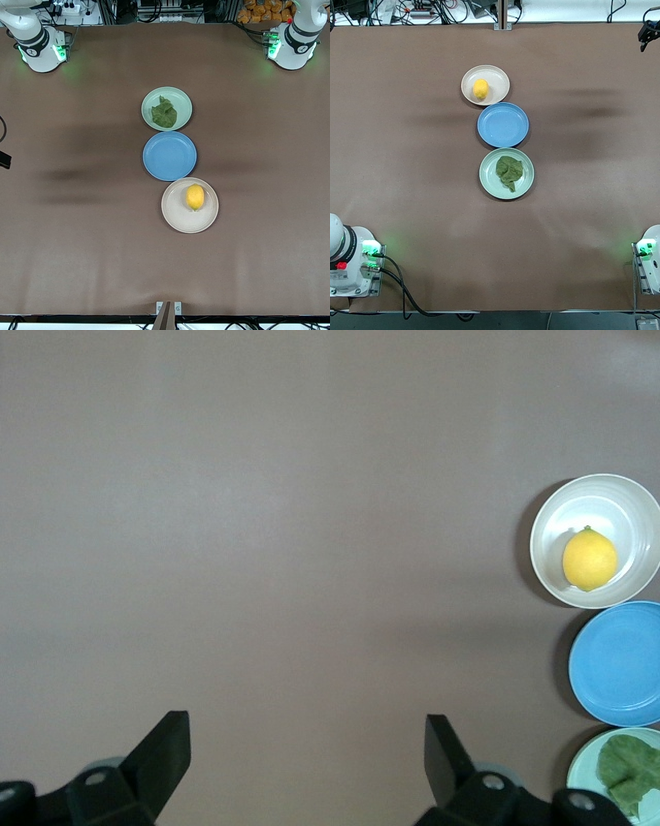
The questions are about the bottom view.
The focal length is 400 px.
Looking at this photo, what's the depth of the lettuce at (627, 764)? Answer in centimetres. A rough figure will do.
62 centimetres

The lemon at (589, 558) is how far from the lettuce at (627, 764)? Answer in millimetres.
345 millimetres

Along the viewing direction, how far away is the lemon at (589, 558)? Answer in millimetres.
550 millimetres

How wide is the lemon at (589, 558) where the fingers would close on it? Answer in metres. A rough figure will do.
0.08 metres

